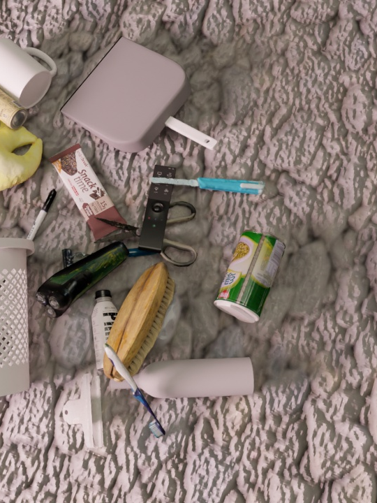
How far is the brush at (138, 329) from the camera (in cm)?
90.5
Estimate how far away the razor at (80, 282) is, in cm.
93.4
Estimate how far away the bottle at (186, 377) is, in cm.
89.8
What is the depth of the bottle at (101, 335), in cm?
92.9
